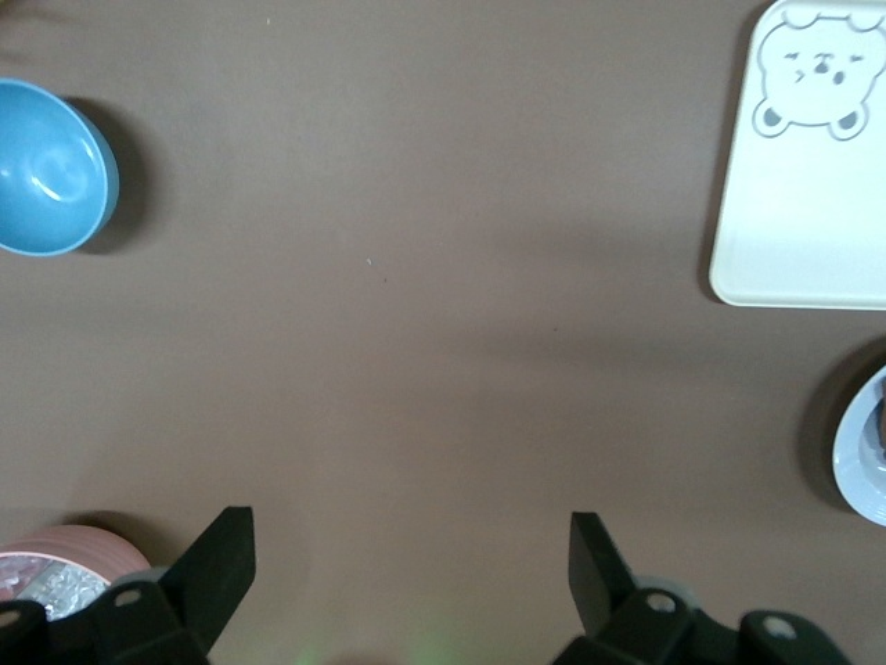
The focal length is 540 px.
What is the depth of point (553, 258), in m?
0.512
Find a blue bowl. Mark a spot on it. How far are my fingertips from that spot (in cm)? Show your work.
Where the fingertips would meet: pixel (413, 541), depth ≈ 16.4 cm
Blue bowl: pixel (60, 179), depth ≈ 46.8 cm
Forward = object depth - fingertip depth = 46.8 - 16.4 = 30.4 cm
Right of the fingertips ≈ -33.0 cm
Down from the fingertips ≈ -20.2 cm
Total distance = sqrt(forward^2 + right^2 + down^2) = sqrt(30.4^2 + (-33.0)^2 + (-20.2)^2) = 49.2 cm
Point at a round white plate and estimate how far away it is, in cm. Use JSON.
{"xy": [860, 449], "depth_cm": 55.7}
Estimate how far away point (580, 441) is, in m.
0.568
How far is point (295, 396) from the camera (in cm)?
54.6
